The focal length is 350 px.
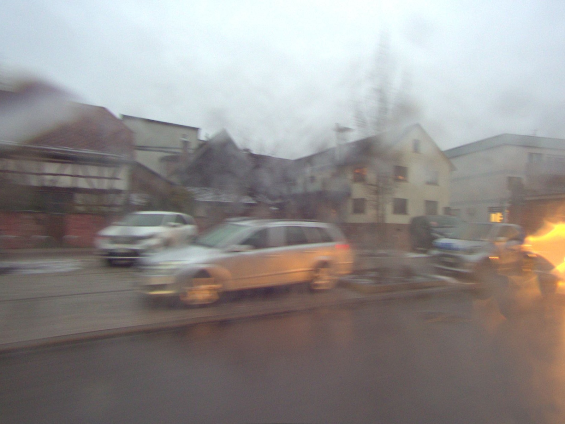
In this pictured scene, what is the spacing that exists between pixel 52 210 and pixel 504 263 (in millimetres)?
26192

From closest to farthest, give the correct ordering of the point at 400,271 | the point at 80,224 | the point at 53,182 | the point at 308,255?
the point at 308,255
the point at 400,271
the point at 80,224
the point at 53,182

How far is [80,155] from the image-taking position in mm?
24446

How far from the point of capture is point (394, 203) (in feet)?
98.3

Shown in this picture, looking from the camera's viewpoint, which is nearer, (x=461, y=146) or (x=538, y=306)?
(x=538, y=306)

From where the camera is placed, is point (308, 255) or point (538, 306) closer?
point (308, 255)

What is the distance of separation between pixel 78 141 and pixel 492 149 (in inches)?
1533

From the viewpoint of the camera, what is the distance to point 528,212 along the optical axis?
20.5 m

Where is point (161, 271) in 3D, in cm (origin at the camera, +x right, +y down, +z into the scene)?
(-205, 97, 588)

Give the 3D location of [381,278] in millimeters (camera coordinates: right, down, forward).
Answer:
(2337, 1508, 8175)

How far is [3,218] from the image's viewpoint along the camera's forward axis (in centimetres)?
1711

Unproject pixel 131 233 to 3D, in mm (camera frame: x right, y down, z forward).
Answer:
(-4333, 602, 9990)

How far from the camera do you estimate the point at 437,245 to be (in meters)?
10.1

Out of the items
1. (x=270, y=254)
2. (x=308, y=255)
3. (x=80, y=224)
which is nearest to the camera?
(x=270, y=254)

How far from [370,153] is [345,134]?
80 cm

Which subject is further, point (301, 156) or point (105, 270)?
point (301, 156)

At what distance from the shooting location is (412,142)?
31.1 m

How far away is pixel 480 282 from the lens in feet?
28.9

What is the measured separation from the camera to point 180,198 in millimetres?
23022

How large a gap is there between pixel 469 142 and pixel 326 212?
1943cm

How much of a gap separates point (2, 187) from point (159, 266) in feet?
21.5

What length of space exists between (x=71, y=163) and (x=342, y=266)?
23693 millimetres

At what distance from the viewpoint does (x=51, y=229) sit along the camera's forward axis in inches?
759
